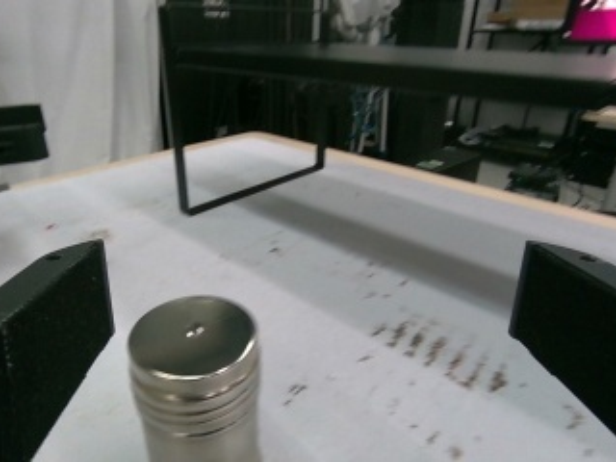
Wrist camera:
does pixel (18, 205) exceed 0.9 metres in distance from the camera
no
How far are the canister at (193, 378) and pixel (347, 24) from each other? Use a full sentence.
Pixel (347, 24) lies at a distance from the canister at (193, 378) of about 2.781 metres.
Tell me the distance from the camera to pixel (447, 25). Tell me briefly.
Looking through the camera, pixel (447, 25) is about 2.273 metres away.
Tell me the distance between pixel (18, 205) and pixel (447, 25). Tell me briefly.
Pixel (18, 205) and pixel (447, 25) sit about 2.386 metres from each other.
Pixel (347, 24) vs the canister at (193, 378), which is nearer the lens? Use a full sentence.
The nearer to the camera, of pixel (347, 24) and the canister at (193, 378), is the canister at (193, 378).
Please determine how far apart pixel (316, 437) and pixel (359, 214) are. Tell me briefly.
The estimated distance from pixel (359, 214) to pixel (316, 437) is 0.254 metres.
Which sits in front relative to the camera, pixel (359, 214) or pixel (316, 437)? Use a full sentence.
Weighing pixel (359, 214) against pixel (316, 437) for camera distance, the nearer is pixel (316, 437).
